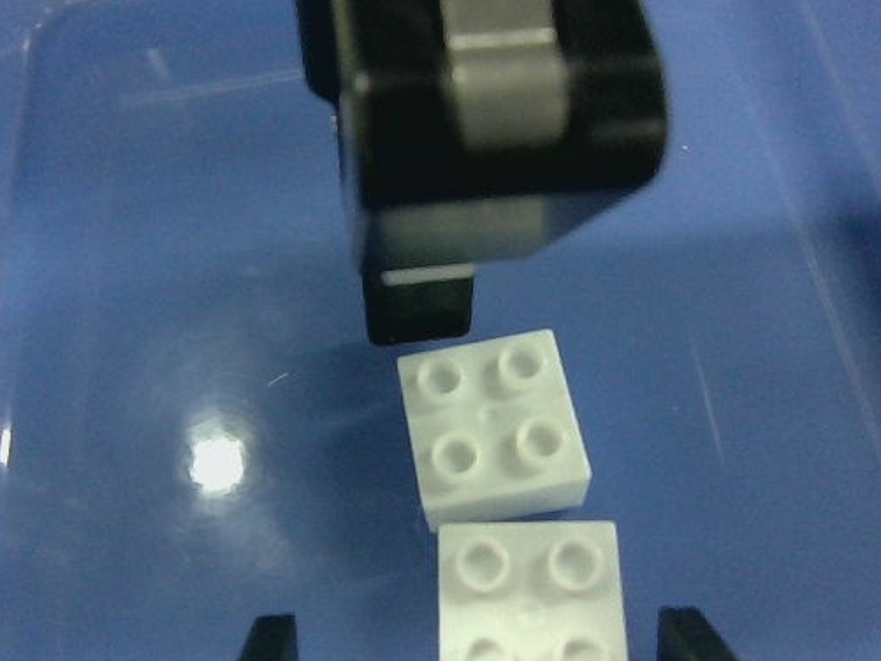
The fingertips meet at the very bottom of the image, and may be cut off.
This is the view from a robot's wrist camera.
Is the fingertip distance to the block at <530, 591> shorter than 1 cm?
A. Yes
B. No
B.
